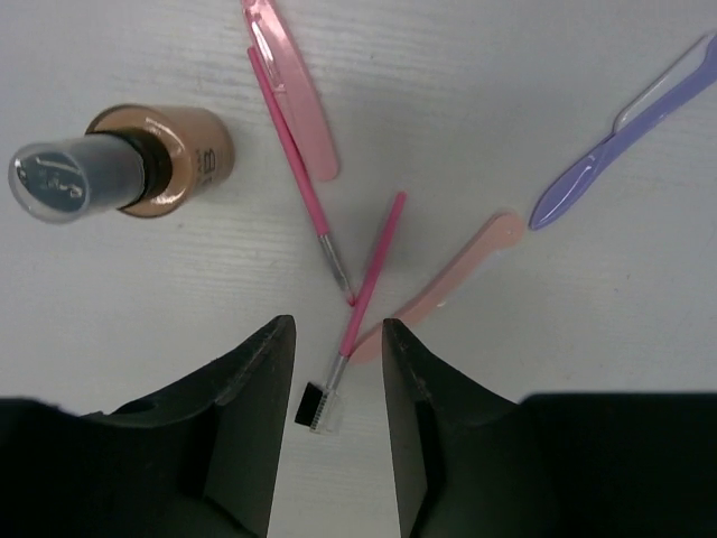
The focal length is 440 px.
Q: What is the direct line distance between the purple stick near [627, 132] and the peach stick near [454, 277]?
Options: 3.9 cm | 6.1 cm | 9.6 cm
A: 9.6 cm
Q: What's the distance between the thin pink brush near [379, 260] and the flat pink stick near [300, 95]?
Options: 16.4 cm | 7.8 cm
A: 7.8 cm
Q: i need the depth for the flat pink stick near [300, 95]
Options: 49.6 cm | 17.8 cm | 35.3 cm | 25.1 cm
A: 17.8 cm
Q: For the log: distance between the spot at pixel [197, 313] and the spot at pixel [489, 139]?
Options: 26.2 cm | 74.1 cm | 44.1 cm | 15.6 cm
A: 15.6 cm
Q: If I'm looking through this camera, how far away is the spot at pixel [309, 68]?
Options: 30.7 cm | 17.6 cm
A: 17.6 cm
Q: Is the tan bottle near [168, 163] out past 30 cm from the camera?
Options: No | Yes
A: No
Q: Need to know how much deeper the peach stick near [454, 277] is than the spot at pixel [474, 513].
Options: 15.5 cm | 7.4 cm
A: 15.5 cm
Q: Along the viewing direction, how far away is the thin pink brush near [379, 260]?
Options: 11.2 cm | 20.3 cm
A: 20.3 cm
